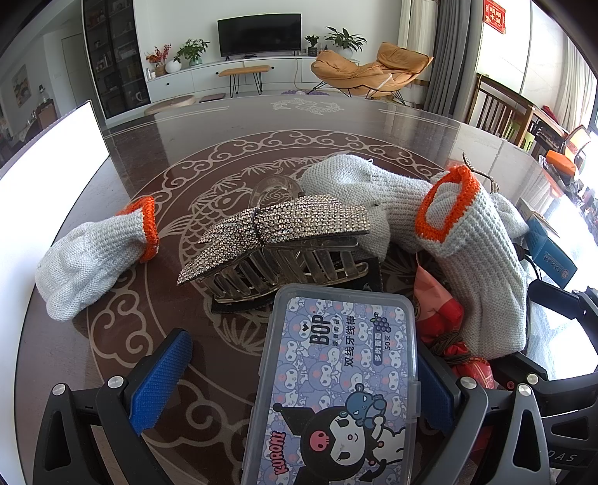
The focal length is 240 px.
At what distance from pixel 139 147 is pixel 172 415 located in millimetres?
342

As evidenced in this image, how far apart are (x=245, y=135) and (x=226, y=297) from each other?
221mm

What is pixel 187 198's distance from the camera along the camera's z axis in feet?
0.61

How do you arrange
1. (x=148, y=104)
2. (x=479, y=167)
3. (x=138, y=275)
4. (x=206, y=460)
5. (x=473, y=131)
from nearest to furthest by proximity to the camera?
(x=206, y=460) < (x=138, y=275) < (x=479, y=167) < (x=473, y=131) < (x=148, y=104)

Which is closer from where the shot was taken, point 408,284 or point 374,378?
point 374,378

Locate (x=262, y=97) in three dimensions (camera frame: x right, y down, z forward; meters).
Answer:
(-0.065, -0.277, 0.389)

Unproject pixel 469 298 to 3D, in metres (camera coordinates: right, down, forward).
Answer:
(0.085, 0.026, 0.094)

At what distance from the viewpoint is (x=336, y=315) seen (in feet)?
0.29

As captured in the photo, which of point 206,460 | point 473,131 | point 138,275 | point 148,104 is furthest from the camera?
point 148,104

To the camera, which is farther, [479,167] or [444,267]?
[479,167]

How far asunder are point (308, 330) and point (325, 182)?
0.247 ft

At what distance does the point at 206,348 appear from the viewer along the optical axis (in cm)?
10.8

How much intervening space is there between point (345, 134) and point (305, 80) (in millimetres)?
2458

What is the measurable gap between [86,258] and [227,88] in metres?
2.76

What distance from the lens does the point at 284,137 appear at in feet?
0.85

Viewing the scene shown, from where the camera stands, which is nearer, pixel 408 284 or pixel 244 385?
pixel 244 385

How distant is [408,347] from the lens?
7.9 centimetres

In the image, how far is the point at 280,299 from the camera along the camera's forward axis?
0.300 ft

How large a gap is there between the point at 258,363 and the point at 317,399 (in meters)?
0.05

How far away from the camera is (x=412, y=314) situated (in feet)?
0.29

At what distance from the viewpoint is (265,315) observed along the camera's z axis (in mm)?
122

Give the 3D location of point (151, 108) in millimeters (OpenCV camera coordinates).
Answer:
(-1640, -1580, 2028)

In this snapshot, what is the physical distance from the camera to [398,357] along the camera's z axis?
0.08 metres
